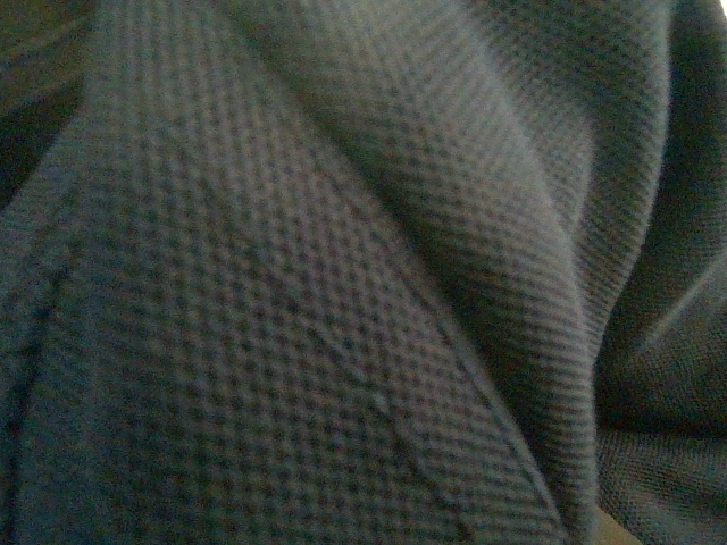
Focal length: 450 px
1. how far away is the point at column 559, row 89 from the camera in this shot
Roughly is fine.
6 cm.
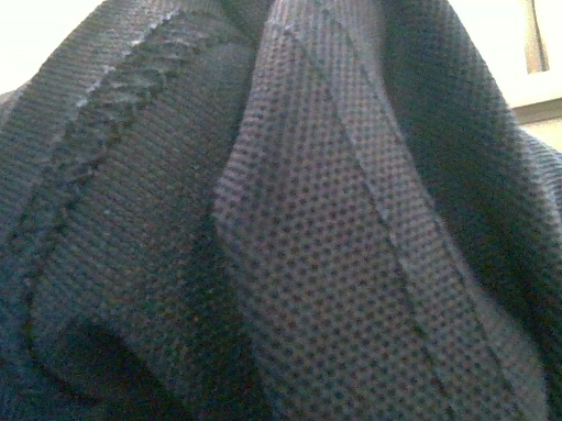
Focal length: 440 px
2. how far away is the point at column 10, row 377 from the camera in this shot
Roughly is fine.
6 cm.
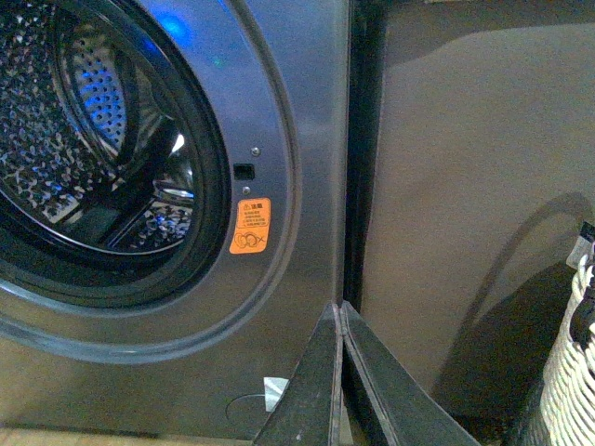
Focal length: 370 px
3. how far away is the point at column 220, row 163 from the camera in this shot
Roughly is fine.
33 cm.
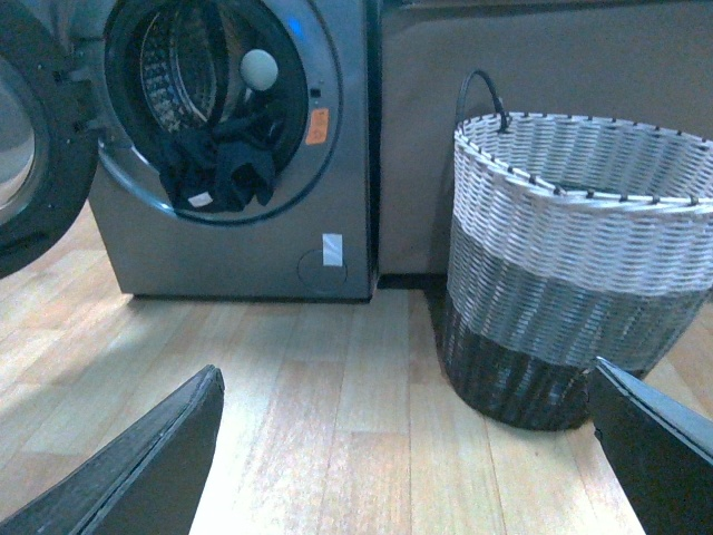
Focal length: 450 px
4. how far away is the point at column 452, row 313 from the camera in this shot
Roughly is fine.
77 cm.
